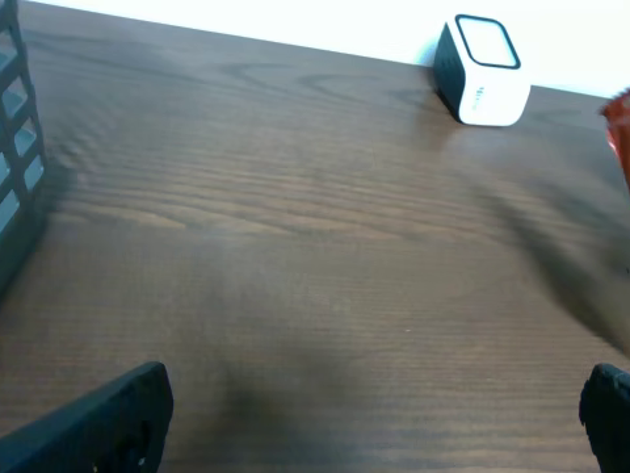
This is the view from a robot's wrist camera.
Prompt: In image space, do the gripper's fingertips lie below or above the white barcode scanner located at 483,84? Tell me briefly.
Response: In the frame, the gripper's fingertips are below the white barcode scanner located at 483,84.

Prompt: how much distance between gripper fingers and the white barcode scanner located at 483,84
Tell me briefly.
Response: The distance separating the white barcode scanner located at 483,84 from the fingertips is 44.0 centimetres.

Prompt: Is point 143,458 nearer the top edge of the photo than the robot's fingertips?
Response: No.

